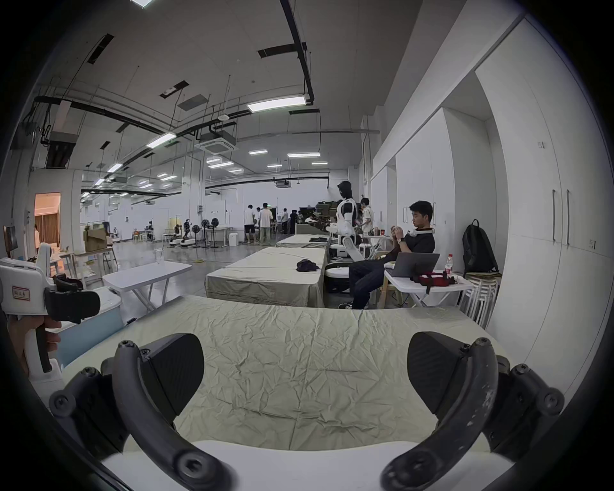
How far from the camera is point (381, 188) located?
412.6cm

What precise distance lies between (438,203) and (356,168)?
21.094ft

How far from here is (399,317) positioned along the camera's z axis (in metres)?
0.916

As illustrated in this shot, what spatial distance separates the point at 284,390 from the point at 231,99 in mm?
6965

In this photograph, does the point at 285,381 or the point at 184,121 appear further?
the point at 184,121

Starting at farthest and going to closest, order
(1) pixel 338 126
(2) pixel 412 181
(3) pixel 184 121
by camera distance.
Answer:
(1) pixel 338 126, (3) pixel 184 121, (2) pixel 412 181

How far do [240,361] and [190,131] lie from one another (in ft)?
17.903

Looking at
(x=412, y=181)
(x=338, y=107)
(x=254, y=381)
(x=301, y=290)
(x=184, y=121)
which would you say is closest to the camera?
(x=254, y=381)

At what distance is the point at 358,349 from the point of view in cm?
68.8

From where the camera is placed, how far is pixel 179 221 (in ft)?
22.199

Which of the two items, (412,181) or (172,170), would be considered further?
(172,170)

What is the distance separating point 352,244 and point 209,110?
19.586ft

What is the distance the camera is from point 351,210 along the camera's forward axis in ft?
7.400

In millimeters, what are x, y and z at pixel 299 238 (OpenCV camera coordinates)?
(-205, -202, 4777)

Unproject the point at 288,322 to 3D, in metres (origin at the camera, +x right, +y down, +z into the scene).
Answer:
(-0.104, 0.411, 0.922)

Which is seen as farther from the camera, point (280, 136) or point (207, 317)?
point (280, 136)

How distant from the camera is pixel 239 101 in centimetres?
448.2

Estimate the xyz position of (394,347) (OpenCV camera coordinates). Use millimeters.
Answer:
(388, 454, 665)

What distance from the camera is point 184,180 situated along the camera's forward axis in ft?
21.763

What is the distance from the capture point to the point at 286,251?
3097mm

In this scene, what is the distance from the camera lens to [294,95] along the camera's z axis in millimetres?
2653

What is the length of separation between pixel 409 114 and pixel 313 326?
3.143 metres

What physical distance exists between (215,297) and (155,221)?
7.694 meters
